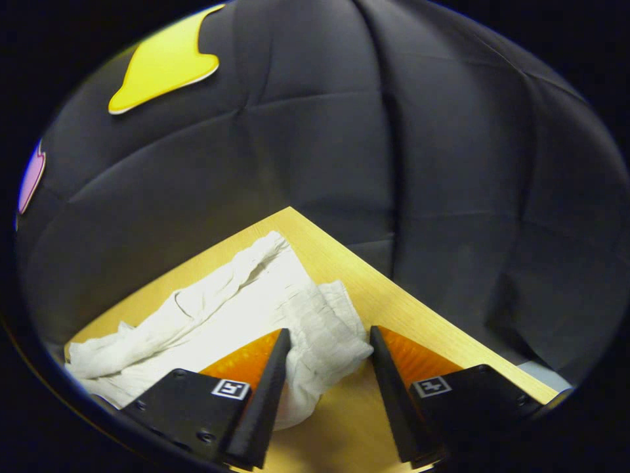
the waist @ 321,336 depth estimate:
12 centimetres
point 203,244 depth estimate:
32 centimetres
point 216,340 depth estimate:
14 centimetres
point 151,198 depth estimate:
22 centimetres
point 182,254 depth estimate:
31 centimetres
